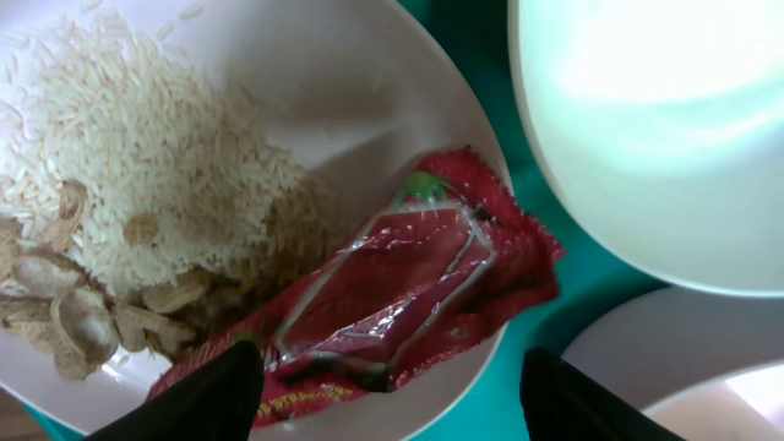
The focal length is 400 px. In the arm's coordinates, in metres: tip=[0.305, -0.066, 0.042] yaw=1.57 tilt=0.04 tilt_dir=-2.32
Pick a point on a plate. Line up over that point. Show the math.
Plate: pixel (360, 85)
Where the gripper would land: (391, 331)
Gap right in the image ≈ -0.010 m
Gap up in the image ≈ 0.059 m
Image right, in the arm's axes = (cos(yaw), sin(yaw)) = (cos(1.57), sin(1.57)) = (0.001, 1.000)
Image up, in the arm's axes = (-sin(yaw), cos(yaw)) = (-1.000, 0.001)
Move = gap right × image right + gap up × image up = -0.010 × (0.001, 1.000) + 0.059 × (-1.000, 0.001) = (-0.059, -0.010) m
Goal = tip + move = (0.305, -0.066) + (-0.059, -0.010) = (0.246, -0.076) m
Length of the move = √((-0.059)² + (-0.010)²) = 0.060 m
Lined up before the move (within 0.02 m)? 0.060 ≥ 0.02, so no
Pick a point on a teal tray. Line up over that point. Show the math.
Teal tray: pixel (463, 22)
Where the gripper would land: (391, 331)
Gap right in the image ≈ 0.018 m
Gap up in the image ≈ 0.075 m
Image right, in the arm's axes = (cos(yaw), sin(yaw)) = (cos(1.57), sin(1.57)) = (0.001, 1.000)
Image up, in the arm's axes = (-sin(yaw), cos(yaw)) = (-1.000, 0.001)
Move = gap right × image right + gap up × image up = 0.018 × (0.001, 1.000) + 0.075 × (-1.000, 0.001) = (-0.075, 0.018) m
Goal = tip + move = (0.305, -0.066) + (-0.075, 0.018) = (0.230, -0.048) m
Length of the move = √((-0.075)² + 0.018²) = 0.077 m
Lined up before the move (within 0.02 m)? 0.077 ≥ 0.02, so no
